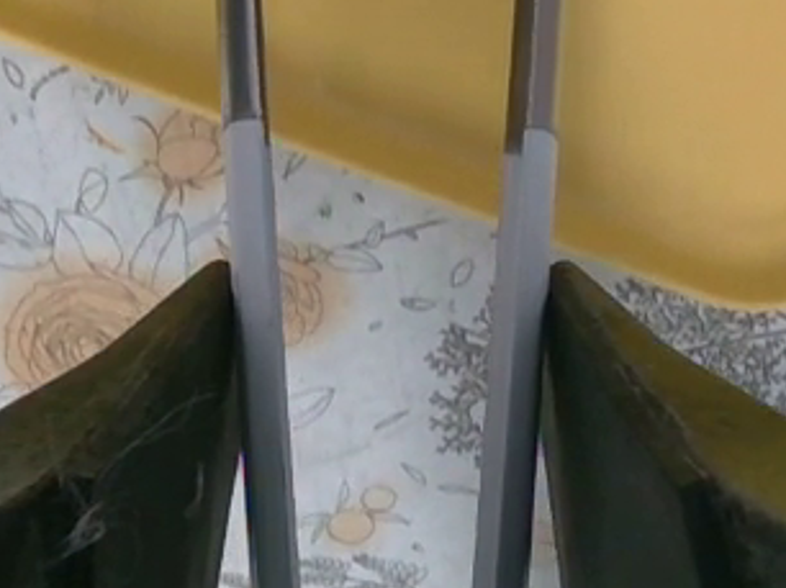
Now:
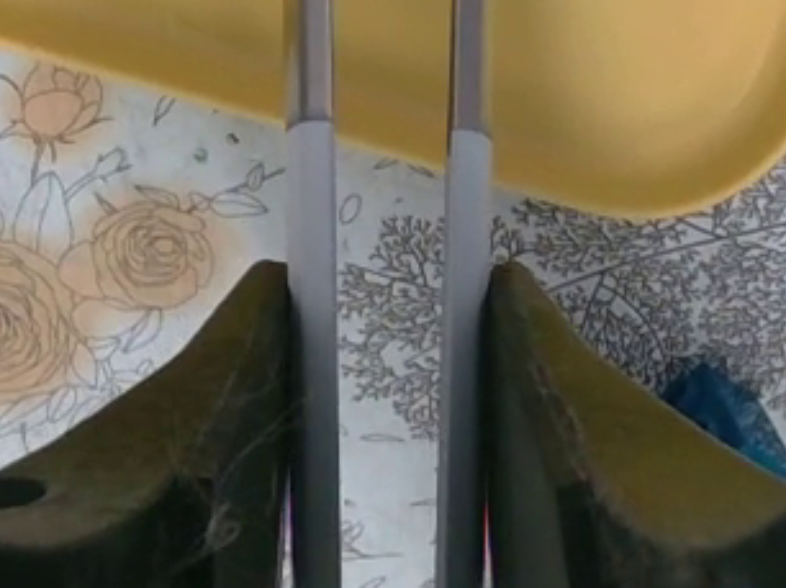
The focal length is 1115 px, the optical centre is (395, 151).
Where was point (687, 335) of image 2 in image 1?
hidden
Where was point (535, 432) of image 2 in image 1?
on the gripper
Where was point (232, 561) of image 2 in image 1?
on the gripper
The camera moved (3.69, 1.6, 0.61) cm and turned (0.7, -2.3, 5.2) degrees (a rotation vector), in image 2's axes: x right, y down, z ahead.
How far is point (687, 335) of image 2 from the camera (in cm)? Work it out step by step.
Same point in image 1: hidden, so can't triangulate
Depth by eye ~ 25.5 cm
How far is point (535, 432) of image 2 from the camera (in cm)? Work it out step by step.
Same point in image 1: it moves with the camera, so can't triangulate
Depth by eye ~ 8.9 cm
